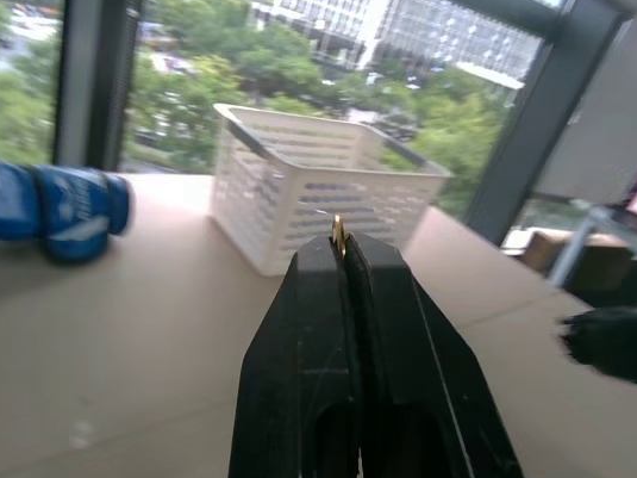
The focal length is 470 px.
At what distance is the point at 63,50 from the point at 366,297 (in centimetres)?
88.2

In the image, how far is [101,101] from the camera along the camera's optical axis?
2.560 ft

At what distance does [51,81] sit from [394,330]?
38.56 inches

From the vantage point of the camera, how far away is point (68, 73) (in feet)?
2.525

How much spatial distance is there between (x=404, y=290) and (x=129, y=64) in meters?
0.828

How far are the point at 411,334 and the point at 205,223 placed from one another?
1.638 feet

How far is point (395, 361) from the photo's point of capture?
2.46 inches

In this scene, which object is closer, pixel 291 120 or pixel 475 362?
pixel 475 362

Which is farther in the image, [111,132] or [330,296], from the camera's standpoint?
[111,132]

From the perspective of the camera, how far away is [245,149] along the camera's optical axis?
50.3 cm

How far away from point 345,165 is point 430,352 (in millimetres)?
580

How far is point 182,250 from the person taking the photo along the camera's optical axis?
47.9 centimetres

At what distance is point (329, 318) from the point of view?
0.223 ft

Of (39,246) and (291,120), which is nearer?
(39,246)

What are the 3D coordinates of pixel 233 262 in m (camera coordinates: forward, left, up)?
(0.491, 0.089, -0.025)

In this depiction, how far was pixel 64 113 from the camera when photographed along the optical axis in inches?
31.51

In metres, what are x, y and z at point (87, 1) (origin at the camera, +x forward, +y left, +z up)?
(0.707, 0.366, 0.377)

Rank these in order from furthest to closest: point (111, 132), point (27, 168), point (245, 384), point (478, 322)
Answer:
1. point (111, 132)
2. point (478, 322)
3. point (27, 168)
4. point (245, 384)

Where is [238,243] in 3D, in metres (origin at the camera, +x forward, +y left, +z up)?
(0.515, 0.088, -0.005)

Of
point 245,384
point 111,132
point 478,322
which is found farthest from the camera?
point 111,132

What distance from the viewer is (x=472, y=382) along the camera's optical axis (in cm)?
6.2

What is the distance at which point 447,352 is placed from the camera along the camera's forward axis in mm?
65

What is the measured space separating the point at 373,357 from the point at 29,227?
0.369 metres
